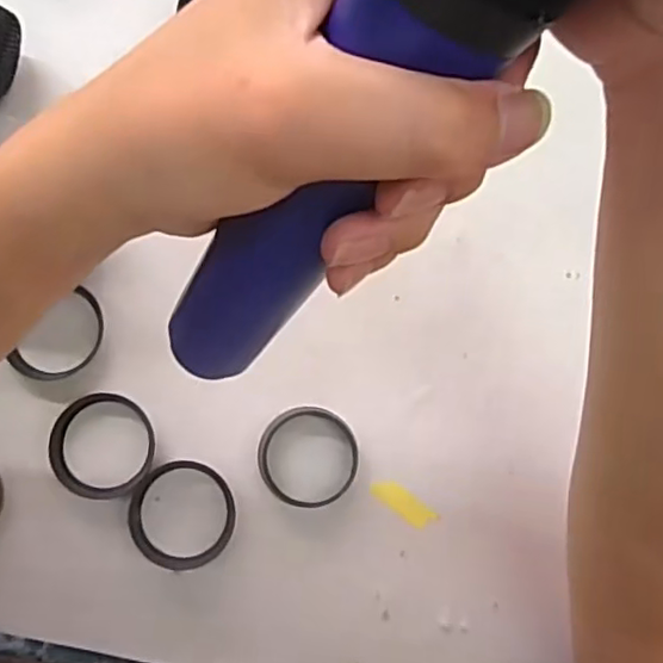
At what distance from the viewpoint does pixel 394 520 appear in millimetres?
331

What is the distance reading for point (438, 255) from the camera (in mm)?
343

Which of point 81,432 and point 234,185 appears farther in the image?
point 81,432

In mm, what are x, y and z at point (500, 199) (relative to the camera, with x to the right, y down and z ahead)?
(78, -63, 347)

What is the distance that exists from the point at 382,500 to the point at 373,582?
1.38 inches

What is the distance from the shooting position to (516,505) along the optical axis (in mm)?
336

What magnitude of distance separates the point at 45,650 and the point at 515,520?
21.0 centimetres

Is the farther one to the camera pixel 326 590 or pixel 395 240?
pixel 326 590

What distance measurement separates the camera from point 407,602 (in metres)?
0.330

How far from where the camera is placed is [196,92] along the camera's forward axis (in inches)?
6.00

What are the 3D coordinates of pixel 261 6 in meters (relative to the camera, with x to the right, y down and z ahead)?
(-0.016, -0.071, 0.157)

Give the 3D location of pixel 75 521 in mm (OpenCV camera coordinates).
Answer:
(-110, 81, 314)

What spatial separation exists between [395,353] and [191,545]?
12.3cm

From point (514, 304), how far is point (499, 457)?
0.069 meters

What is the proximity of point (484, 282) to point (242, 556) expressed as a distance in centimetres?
16.3

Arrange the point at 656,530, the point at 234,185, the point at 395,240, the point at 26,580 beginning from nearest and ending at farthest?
the point at 234,185 < the point at 395,240 < the point at 656,530 < the point at 26,580

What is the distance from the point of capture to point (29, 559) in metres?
0.312

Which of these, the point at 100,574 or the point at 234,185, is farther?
the point at 100,574

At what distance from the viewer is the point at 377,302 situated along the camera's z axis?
13.17 inches

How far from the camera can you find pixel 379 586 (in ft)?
1.074

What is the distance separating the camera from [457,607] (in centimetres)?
33.3

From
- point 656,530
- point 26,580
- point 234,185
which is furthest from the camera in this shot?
point 26,580

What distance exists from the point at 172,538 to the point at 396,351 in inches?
5.04
